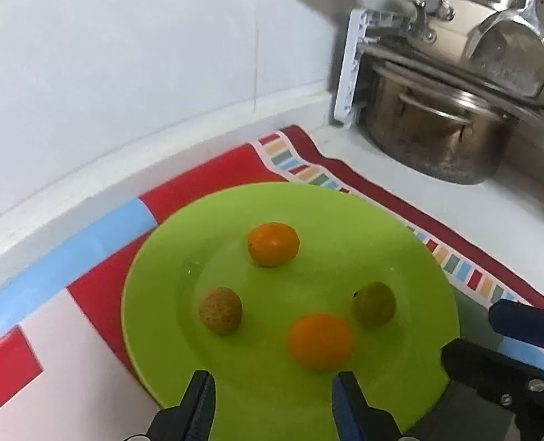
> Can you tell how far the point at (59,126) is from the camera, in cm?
20.7cm
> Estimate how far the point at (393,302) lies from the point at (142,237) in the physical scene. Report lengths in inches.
7.4in
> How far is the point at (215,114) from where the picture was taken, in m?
0.321m
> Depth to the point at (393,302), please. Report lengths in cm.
19.5cm
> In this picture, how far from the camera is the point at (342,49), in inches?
16.2in
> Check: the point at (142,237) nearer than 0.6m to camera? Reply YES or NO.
YES
